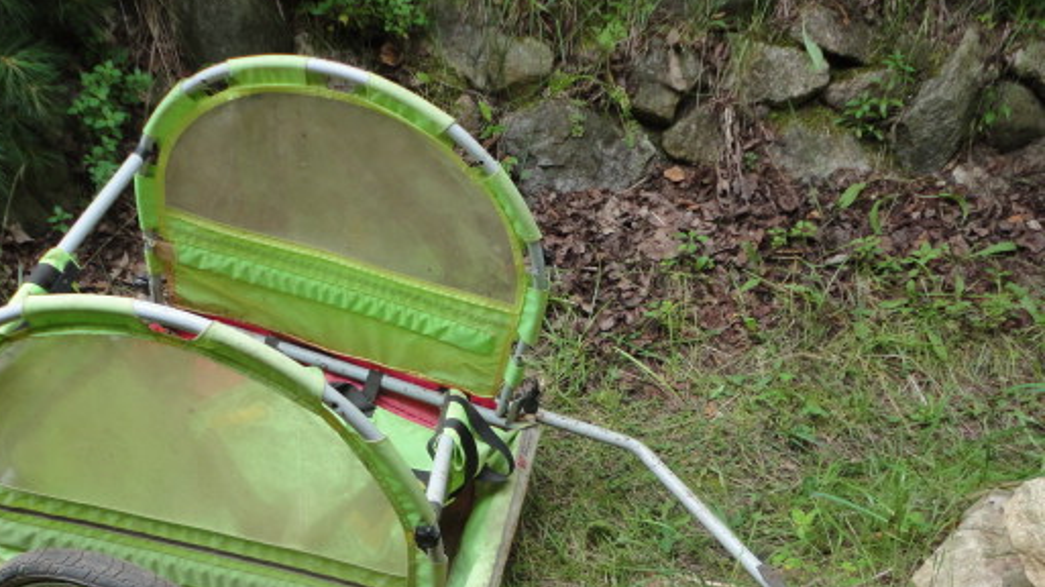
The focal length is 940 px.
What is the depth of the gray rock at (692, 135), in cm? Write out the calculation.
Edge pixels: (661, 136), (723, 136)
Physical span ≈ 27.3 cm
Span in pixels = 723 - 661 = 62 px
Depth = focal length × physical span / span in pixels = 940 × 27.3 / 62 = 413.9 cm
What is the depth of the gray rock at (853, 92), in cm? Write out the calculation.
Edge pixels: (822, 99), (891, 74)
Physical span ≈ 31.8 cm
Span in pixels = √((891 - 822)² + (99 - 74)²) = 73 px
Depth = focal length × physical span / span in pixels = 940 × 31.8 / 73 = 409.5 cm
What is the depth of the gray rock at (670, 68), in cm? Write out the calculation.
Edge pixels: (631, 60), (701, 79)
Physical span ≈ 31.3 cm
Span in pixels = √((701 - 631)² + (79 - 60)²) = 73 px
Depth = focal length × physical span / span in pixels = 940 × 31.3 / 73 = 403.0 cm
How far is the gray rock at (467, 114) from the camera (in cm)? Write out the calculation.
Edge pixels: (454, 100), (483, 125)
Physical span ≈ 17.0 cm
Span in pixels = √((483 - 454)² + (125 - 100)²) = 38 px
Depth = focal length × physical span / span in pixels = 940 × 17.0 / 38 = 420.5 cm
